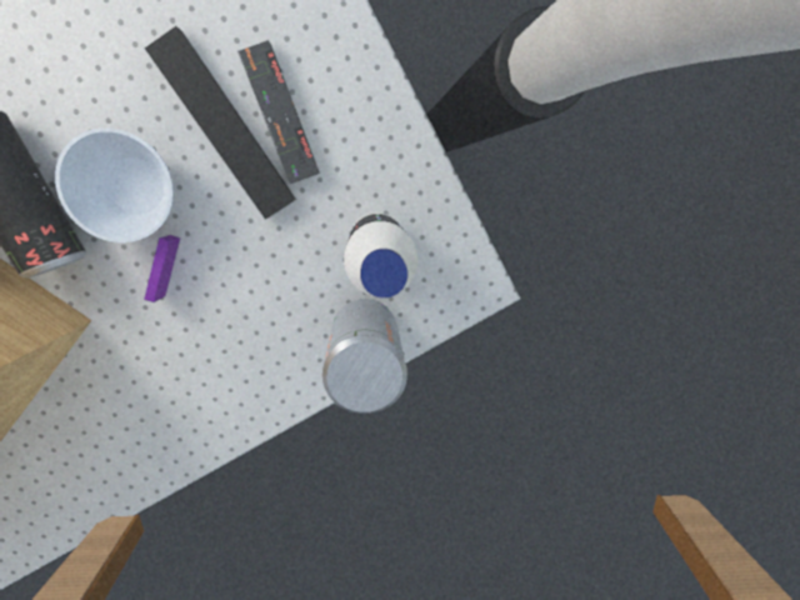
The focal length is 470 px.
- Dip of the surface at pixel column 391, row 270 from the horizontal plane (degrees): 0
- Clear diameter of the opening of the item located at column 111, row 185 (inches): 3
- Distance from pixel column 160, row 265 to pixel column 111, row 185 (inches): 3
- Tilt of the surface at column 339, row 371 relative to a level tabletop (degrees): 0
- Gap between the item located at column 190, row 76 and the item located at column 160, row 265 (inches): 3
